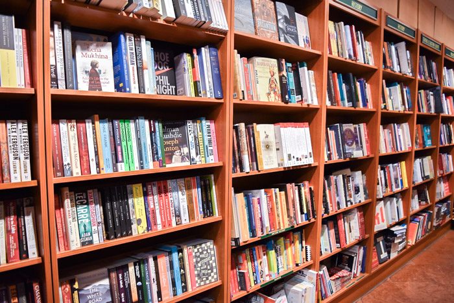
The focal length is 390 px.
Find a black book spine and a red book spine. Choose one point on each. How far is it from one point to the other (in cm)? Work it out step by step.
Black book spine: pixel (68, 56), depth ≈ 137.4 cm
Red book spine: pixel (11, 231), depth ≈ 131.7 cm
Gap in the image plane ≈ 62.4 cm
Depth gap = 137.4 − 131.7 = 5.7 cm
Total distance = √(gap in the image plane² + depth gap²) = √(62.4² + 5.7²) = 62.7 cm
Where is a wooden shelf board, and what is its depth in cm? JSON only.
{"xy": [128, 98], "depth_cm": 152.1}
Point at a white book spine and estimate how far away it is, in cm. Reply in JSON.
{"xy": [59, 54], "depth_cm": 135.1}
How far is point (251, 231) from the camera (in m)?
1.919
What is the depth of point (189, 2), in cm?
158.5
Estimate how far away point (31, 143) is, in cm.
138.2
